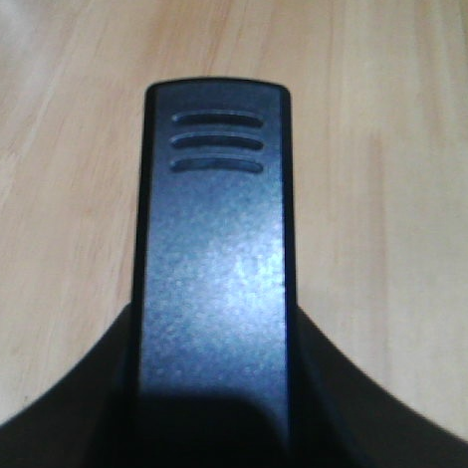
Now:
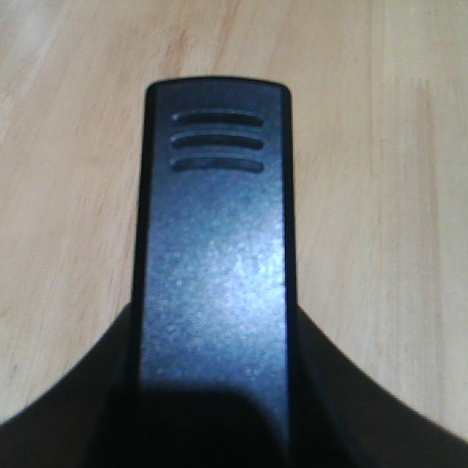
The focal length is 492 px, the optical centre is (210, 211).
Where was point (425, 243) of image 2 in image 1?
[375, 278]
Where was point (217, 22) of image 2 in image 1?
hidden
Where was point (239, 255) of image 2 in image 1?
moved
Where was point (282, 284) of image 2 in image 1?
moved
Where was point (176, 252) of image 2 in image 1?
moved
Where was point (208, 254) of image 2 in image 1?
moved
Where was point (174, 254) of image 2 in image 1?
moved
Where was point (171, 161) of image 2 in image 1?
moved
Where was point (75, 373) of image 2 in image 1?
on the gripper
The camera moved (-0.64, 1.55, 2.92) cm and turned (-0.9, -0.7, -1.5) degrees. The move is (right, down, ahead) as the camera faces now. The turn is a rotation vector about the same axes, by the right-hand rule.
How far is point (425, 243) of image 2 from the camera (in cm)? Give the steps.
Same point in image 1: (375, 278)
Lens distortion: small
With the camera's turn undone = (375, 278) rotated by (0.9, 0.7, 1.5) degrees = (380, 275)
Shift in x = 380 - 425 = -45 px
Pixels from centre = 380 - 210 = 170 px
Depth = (focal length · move right - pixels from centre · move ahead) / shift = (492 · (-0.64) - 170 · 2.92) / (-45) = (-314.88 - 496.4) / (-45) = -811.28 / (-45) = 18.0 cm
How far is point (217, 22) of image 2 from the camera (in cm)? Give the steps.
Same point in image 1: hidden, so can't triangulate
Estimated depth ≈ 23.7 cm
